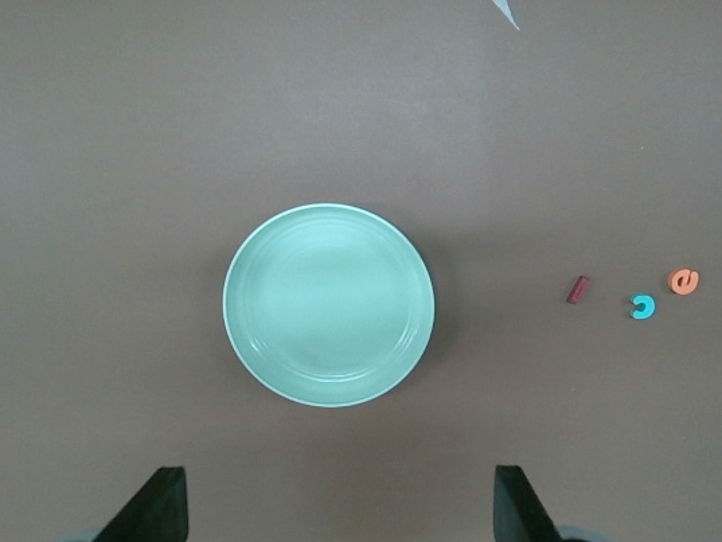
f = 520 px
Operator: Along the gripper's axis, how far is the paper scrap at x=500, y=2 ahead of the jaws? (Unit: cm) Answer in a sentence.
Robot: To be level with the paper scrap at x=500, y=2, the gripper must still advance 31.6 cm.
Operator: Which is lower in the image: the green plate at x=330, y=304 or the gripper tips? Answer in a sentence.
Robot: In the image, the gripper tips appear lower than the green plate at x=330, y=304.
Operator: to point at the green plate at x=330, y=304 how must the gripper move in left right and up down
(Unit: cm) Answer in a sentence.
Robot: The horizontal and vertical correction to target the green plate at x=330, y=304 is 3.4 cm left and 0.8 cm up.
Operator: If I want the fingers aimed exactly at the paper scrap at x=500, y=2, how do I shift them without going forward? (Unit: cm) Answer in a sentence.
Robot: The end effector points straight at the paper scrap at x=500, y=2 after shifting 12.0 cm right and 28.0 cm up.
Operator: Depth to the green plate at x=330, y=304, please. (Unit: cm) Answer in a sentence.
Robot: The depth of the green plate at x=330, y=304 is 50.7 cm.
